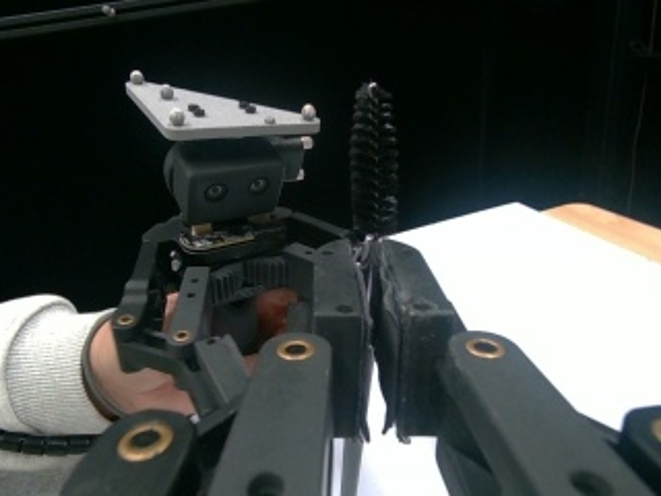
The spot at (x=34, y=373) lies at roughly 24.8 centimetres from the camera.
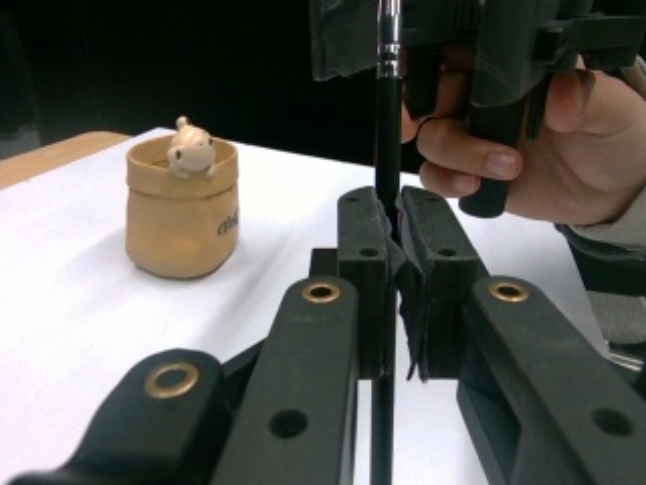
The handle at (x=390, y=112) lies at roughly 9.5 centimetres from the camera.
